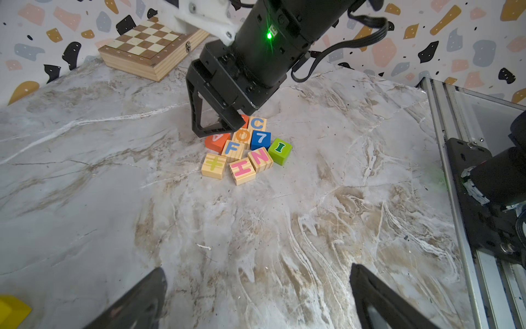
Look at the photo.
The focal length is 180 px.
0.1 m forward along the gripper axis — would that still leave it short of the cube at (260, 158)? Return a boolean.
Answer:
true
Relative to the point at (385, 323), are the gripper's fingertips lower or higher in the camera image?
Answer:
higher
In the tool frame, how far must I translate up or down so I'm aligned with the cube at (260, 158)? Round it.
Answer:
down: 0.02 m
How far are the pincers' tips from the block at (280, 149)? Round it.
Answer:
around 0.21 m
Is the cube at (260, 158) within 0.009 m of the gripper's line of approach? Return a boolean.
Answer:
false
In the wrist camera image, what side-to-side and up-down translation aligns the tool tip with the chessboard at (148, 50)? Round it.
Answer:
left: 0.22 m and up: 0.12 m
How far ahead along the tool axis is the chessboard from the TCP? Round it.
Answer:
around 0.37 m
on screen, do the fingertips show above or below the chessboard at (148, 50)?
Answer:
below
